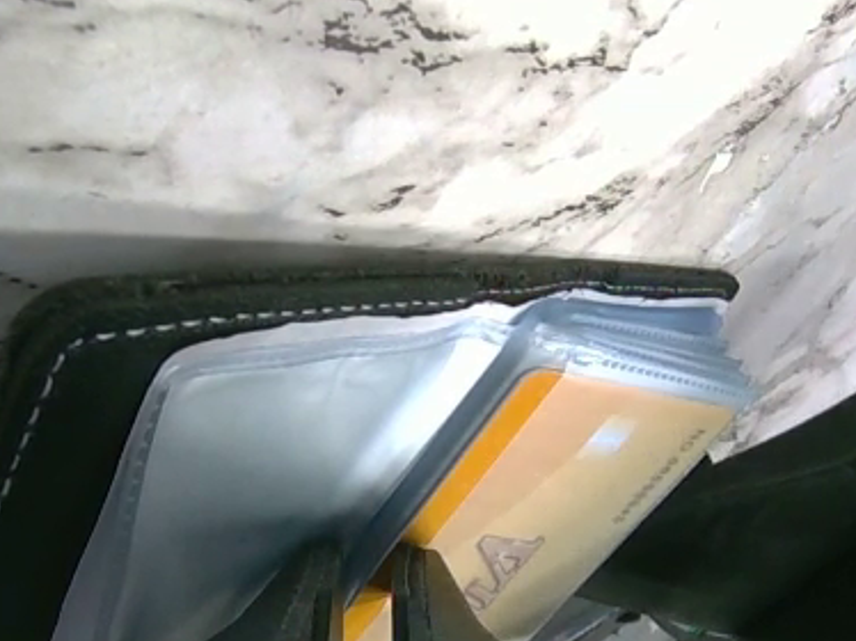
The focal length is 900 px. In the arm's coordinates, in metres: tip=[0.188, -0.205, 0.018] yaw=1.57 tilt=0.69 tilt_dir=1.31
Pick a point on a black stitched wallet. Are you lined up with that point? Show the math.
Black stitched wallet: at (88, 344)
Spot straight below the gripper: (367, 566)
Error right in the image ~ -0.025 m
Error up in the image ~ 0.080 m
Image right, in the arm's axes = (cos(yaw), sin(yaw)) = (cos(1.57), sin(1.57)) = (0.001, 1.000)
Image up, in the arm's axes = (-sin(yaw), cos(yaw)) = (-1.000, 0.001)
Move = error right * image right + error up * image up = -0.025 * (0.001, 1.000) + 0.080 * (-1.000, 0.001) = (-0.080, -0.025) m
Target = tip + move = (0.188, -0.205) + (-0.080, -0.025) = (0.108, -0.230) m
Length of the move = sqrt((-0.080)**2 + (-0.025)**2) = 0.084 m
Lined up (within 0.02 m)? 0.084 >= 0.02, so no
